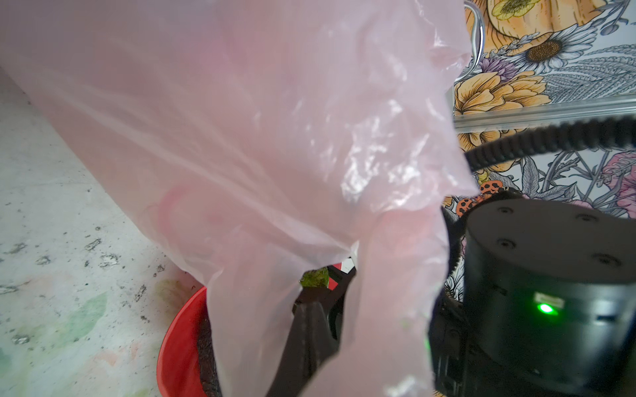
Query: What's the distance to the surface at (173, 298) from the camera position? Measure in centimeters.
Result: 20.9 cm
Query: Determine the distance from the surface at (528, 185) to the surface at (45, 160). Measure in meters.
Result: 0.890 m
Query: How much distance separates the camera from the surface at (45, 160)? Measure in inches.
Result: 5.7 in
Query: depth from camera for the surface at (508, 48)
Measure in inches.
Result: 18.8 in
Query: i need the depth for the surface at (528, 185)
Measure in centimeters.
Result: 60.2 cm
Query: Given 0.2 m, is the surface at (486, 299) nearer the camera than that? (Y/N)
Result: Y
